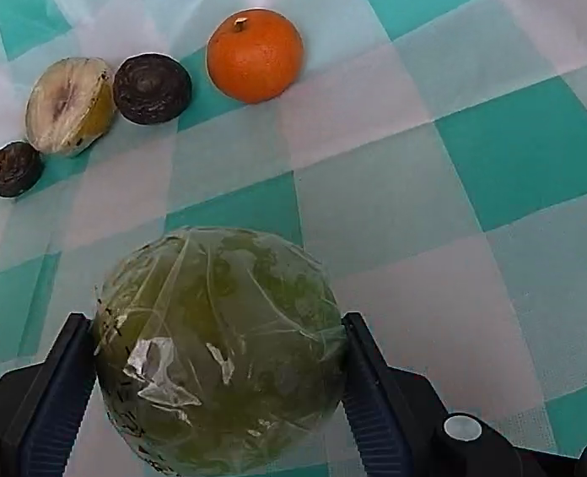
Of the dark fruit located at (15, 168) and the spot at (441, 284), the camera is farther from the dark fruit located at (15, 168).
Looking through the camera, the wrapped cut half fruit located at (67, 106) is about 26.5 cm away.
A string stretched from the wrapped cut half fruit located at (67, 106) to the dark fruit located at (15, 168) would measure 4.9 cm.
Of the two, the spot at (175, 349) and the spot at (509, 246), the one nearest the camera is the spot at (175, 349).
Along the camera's viewing axis, the spot at (408, 441) is 8.0 cm out.
In terms of distance to the camera, between the spot at (492, 100) and the spot at (334, 402) the larger belongs to the spot at (492, 100).
From the lens, the spot at (76, 182) is about 26.0 cm away.
